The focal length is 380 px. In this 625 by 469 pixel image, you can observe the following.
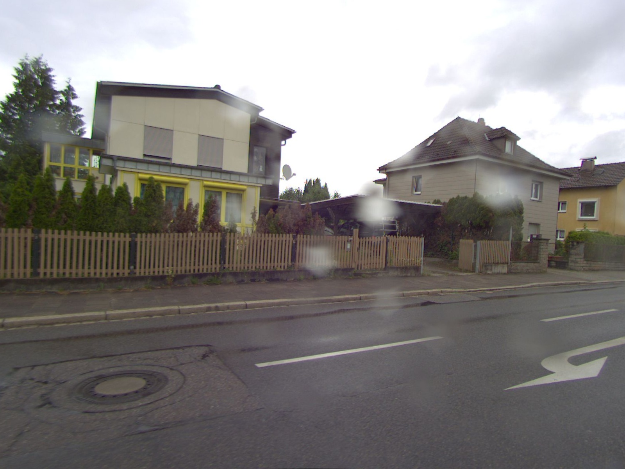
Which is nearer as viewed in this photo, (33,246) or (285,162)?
(33,246)

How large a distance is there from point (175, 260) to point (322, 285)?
375cm

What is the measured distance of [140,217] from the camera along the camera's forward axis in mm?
9531

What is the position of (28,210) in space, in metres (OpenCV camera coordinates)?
(-6.24, -0.50, 8.44)

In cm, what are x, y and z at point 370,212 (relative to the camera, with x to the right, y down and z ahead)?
(337, -124, 2220)

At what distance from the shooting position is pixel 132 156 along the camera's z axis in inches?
592

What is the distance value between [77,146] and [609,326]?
27.4 m

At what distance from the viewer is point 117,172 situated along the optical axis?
49.2 ft

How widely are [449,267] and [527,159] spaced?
50.2 ft

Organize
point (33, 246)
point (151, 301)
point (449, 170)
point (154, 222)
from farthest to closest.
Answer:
point (449, 170) → point (154, 222) → point (33, 246) → point (151, 301)

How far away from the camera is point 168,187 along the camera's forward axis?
1608 centimetres

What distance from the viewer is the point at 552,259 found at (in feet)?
64.6

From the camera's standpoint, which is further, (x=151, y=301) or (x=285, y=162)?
(x=285, y=162)

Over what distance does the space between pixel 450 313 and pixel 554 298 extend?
12.6 ft

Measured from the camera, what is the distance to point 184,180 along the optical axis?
53.2 feet

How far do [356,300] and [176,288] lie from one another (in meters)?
4.03

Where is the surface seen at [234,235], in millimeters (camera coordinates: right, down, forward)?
(-2048, 37, 10108)

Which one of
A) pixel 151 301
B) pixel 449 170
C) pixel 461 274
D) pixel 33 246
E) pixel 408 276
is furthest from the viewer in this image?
pixel 449 170

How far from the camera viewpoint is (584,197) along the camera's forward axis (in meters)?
36.8

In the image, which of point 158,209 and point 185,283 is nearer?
point 185,283

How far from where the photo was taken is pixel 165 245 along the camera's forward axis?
30.7ft

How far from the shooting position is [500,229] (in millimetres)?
16759

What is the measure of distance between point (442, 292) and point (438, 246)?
971 cm
